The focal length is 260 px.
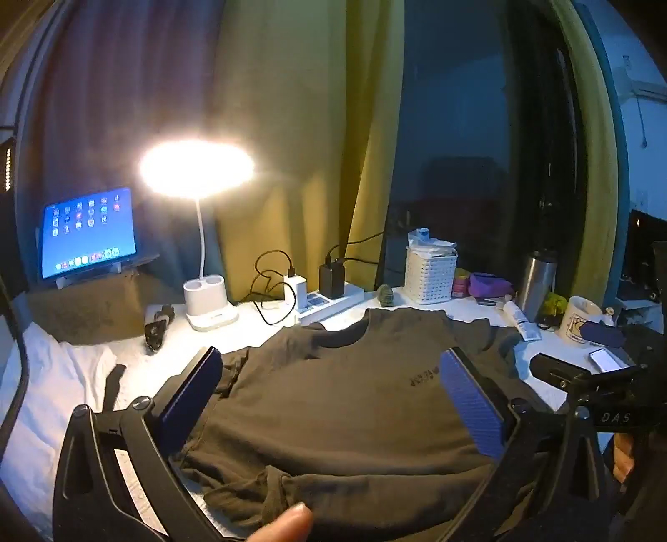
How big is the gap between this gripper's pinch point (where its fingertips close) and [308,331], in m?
0.289

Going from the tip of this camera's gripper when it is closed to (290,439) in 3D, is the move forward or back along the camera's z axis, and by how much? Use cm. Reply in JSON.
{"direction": "forward", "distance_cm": 11.4}

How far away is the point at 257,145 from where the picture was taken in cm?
41.0

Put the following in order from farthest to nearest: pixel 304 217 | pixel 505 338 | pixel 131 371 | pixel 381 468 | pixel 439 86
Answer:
1. pixel 439 86
2. pixel 304 217
3. pixel 505 338
4. pixel 131 371
5. pixel 381 468

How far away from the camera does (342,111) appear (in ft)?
1.488

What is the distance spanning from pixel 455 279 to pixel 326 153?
41.2 centimetres

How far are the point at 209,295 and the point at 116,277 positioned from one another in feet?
0.652

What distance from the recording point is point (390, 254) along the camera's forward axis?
0.626 meters

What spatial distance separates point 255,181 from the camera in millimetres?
446

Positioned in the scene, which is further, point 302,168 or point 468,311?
point 468,311

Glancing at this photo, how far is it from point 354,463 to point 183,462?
0.178m

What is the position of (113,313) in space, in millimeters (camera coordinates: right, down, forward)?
(-410, 71, 346)

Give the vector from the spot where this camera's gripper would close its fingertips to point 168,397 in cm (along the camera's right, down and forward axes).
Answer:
(-5.4, 0.6, -6.5)

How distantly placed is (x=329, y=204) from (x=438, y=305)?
13.28 inches

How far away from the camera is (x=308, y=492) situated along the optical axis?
164 mm

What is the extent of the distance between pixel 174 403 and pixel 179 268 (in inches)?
19.61

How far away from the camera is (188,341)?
407 millimetres

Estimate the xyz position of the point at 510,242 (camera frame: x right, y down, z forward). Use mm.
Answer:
(790, -144, 932)

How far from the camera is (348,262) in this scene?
0.593 metres

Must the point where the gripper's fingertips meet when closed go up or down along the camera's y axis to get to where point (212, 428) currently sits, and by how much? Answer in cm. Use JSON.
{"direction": "down", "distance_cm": 13.3}

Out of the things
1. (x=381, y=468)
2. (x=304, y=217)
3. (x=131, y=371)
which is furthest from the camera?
(x=304, y=217)

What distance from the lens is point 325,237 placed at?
21.40 inches

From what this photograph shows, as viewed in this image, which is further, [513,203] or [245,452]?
[513,203]

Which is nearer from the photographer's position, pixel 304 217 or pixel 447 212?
pixel 304 217

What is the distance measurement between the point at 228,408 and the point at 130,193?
1.511ft

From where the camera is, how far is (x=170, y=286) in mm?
488

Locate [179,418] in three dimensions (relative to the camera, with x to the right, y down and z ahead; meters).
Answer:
(-0.051, 0.047, 0.064)
